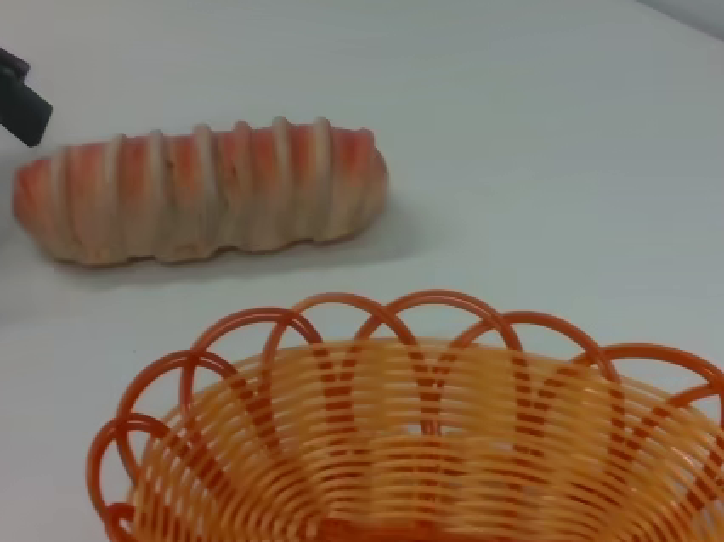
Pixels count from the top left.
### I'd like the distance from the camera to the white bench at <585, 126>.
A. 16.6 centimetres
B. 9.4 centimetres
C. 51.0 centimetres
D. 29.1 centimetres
C.

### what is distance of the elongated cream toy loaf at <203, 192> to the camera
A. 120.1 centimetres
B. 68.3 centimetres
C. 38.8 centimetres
C.

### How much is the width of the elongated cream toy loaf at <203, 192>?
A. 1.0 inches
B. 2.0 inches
B.

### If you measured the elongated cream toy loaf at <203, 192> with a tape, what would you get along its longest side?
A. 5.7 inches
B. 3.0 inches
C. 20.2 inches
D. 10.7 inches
A.

